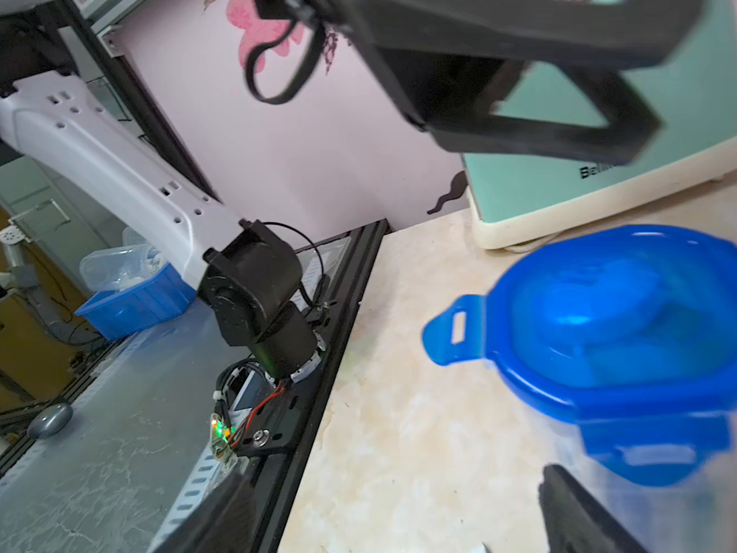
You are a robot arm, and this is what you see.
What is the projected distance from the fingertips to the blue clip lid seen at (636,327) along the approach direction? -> 37 mm.
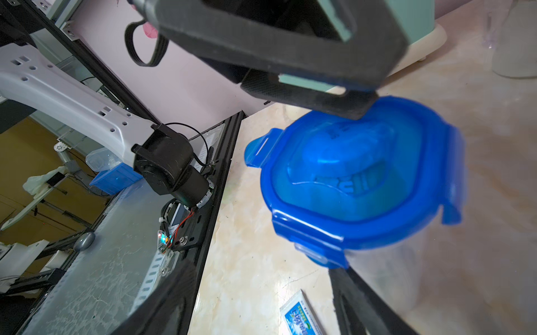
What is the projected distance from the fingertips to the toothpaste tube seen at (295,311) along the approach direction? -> 40 mm.
